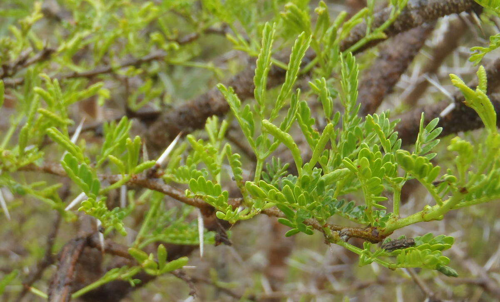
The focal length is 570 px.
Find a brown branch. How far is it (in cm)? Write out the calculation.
Location: (203, 205)
Edges: (21, 167), (383, 237)
Size in pixels = √((383 − 21)² + (237 − 167)²) = 369 px
Real size ≈ 12.1 cm
Depth = focal length × real size ÷ size in pixels = 570 × 12.1 ÷ 369 = 18.7 cm
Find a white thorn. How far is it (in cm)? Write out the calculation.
Location: (200, 232)
Edges: (198, 208), (201, 257)
Size in pixels = √((201 − 198)² + (257 − 208)²) = 49 px
Real size ≈ 1.8 cm
Depth = focal length × real size ÷ size in pixels = 570 × 1.8 ÷ 49 = 20.9 cm
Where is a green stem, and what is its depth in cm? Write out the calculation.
Location: (424, 214)
Edges: (383, 231), (463, 195)
Size in pixels = √((463 − 383)² + (231 − 195)²) = 88 px
Real size ≈ 2.3 cm
Depth = focal length × real size ÷ size in pixels = 570 × 2.3 ÷ 88 = 14.9 cm
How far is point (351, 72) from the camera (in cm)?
17.4
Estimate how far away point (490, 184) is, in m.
0.138
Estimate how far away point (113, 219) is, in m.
0.182
